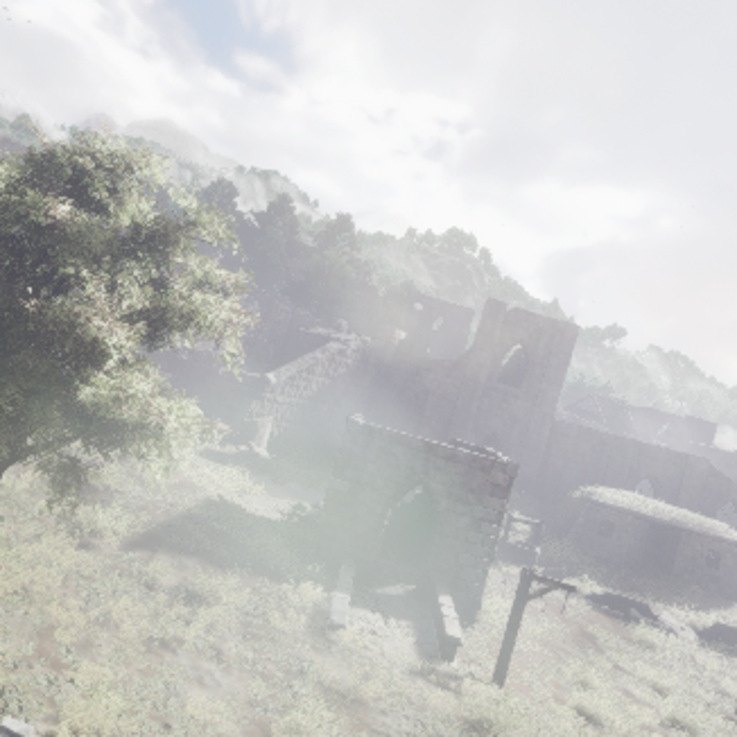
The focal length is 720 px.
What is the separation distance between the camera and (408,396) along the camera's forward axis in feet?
149

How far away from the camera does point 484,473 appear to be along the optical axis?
24.5 meters

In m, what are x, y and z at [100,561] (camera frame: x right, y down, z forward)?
(-6.94, 5.07, 18.90)

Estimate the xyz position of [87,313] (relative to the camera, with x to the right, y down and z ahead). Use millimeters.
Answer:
(-4989, -954, 12940)

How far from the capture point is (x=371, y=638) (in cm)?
1861

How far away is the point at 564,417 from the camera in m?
71.0

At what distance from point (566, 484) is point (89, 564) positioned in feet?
108

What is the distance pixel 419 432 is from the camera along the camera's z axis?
4526 centimetres

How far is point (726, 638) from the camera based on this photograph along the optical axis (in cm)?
3059

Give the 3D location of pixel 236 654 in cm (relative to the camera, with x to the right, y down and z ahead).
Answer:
(-296, 649, 1634)

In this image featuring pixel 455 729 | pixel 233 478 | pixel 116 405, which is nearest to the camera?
pixel 116 405

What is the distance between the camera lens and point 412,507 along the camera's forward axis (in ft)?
98.6

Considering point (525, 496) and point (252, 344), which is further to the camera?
point (252, 344)

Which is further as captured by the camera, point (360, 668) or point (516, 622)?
point (516, 622)

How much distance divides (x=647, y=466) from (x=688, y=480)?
2.52 metres

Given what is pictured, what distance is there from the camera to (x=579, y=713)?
68.6 feet

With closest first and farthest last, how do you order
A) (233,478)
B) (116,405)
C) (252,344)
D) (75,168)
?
(116,405) < (75,168) < (233,478) < (252,344)

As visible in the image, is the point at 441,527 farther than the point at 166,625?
Yes

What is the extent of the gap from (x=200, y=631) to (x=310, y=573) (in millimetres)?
5391

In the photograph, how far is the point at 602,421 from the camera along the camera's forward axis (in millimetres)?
76025

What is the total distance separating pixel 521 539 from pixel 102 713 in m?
26.6

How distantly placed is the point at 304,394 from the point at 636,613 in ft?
65.2

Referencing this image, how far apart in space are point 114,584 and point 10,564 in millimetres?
2456
